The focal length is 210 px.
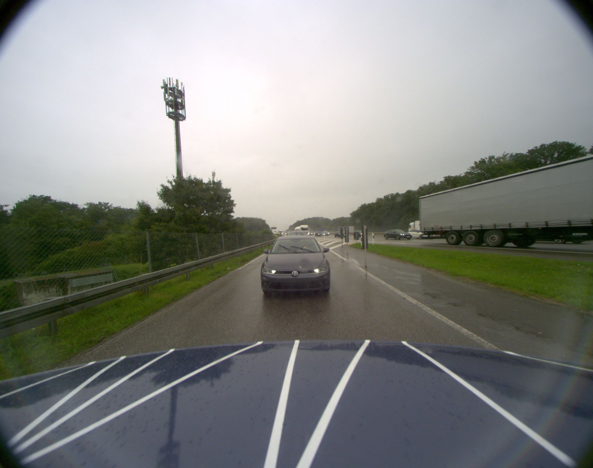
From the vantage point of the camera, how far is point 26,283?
2450 cm

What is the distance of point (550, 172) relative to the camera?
973cm

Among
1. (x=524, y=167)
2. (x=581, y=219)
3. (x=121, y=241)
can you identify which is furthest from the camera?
(x=524, y=167)

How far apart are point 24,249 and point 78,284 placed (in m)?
37.6

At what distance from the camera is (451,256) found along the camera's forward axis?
991 cm

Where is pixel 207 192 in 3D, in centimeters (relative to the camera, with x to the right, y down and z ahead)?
(-713, -344, 1648)

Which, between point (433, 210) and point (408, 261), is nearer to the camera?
point (408, 261)

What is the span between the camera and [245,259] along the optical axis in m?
13.5

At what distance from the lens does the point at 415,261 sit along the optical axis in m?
9.43

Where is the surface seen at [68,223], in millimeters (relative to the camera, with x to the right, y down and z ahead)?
(-64894, -3582, 58874)

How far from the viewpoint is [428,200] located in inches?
664

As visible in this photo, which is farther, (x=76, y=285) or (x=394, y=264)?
(x=76, y=285)

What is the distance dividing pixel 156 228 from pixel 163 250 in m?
1.61

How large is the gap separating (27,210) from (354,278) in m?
85.3

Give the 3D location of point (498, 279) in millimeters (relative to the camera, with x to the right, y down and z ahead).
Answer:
(6094, 1305, 6314)

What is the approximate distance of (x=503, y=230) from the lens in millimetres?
11690

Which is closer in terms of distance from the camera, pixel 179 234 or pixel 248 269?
pixel 248 269

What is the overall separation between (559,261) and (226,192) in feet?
66.0

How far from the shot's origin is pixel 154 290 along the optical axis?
16.8 feet

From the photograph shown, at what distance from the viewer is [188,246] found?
1371 centimetres

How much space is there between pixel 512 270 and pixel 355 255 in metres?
7.36

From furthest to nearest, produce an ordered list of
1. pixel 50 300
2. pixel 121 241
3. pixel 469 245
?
1. pixel 121 241
2. pixel 50 300
3. pixel 469 245

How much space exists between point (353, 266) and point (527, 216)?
946cm
